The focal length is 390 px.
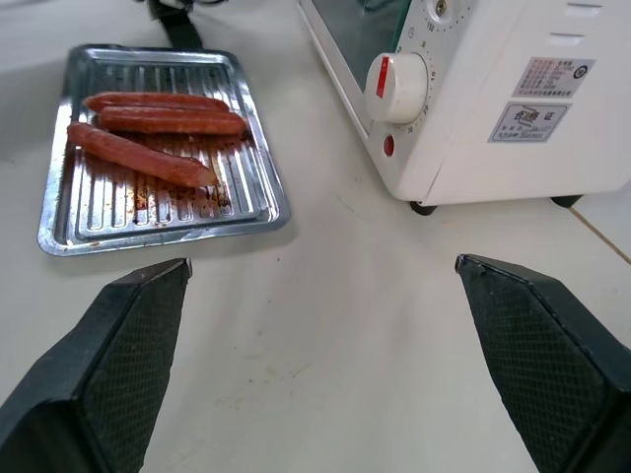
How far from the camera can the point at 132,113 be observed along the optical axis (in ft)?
0.862

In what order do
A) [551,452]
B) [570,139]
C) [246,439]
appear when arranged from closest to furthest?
[551,452]
[246,439]
[570,139]

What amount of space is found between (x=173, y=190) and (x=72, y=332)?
0.196 meters

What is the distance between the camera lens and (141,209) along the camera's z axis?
9.25 inches

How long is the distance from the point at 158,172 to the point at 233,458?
0.545 ft

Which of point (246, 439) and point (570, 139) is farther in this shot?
point (570, 139)

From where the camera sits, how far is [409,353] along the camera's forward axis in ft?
0.656

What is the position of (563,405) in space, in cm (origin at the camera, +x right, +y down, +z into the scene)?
(4.1, 2.8, 6.3)

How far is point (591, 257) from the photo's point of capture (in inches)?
10.65

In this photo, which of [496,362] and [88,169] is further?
[88,169]

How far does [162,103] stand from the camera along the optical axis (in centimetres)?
27.9

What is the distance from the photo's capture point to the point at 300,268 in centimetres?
23.3

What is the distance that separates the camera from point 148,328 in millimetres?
75

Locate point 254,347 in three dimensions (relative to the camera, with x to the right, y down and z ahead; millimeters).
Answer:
(-28, 57, 197)

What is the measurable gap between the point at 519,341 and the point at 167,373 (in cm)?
7.2

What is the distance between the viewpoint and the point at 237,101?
1.059 feet

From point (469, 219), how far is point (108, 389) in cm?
26.4

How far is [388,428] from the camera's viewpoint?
174 mm

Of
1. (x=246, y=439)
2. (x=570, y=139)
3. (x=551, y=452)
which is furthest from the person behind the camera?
(x=570, y=139)

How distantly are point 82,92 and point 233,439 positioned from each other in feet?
0.905

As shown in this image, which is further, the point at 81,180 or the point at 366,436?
the point at 81,180

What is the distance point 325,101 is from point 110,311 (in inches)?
12.88

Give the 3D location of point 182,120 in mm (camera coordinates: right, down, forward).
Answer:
(-89, -81, 272)
